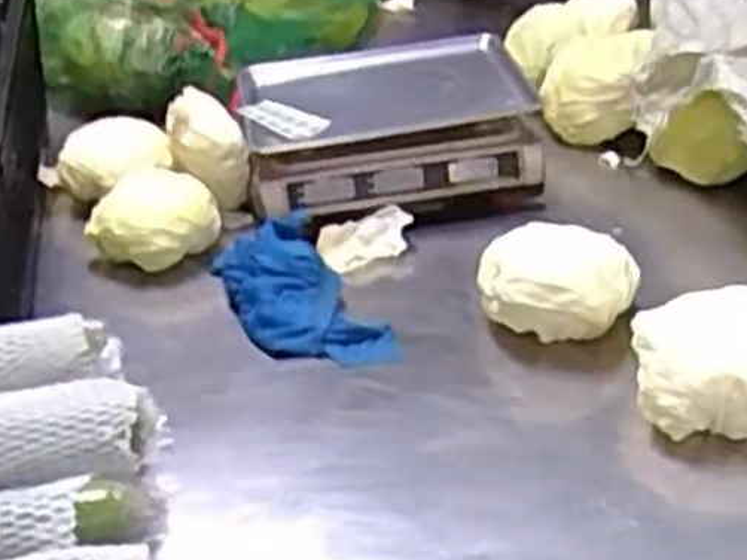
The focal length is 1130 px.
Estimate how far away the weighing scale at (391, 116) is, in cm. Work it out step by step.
Edges: (246, 143), (540, 104)
Actual size ≈ 36.4 cm
Size in the image = √((540 − 246)² + (143 − 104)²) = 297 px
Distance from the camera = focal length × actual size / size in the image = 1130 × 36.4 / 297 = 138.5 cm
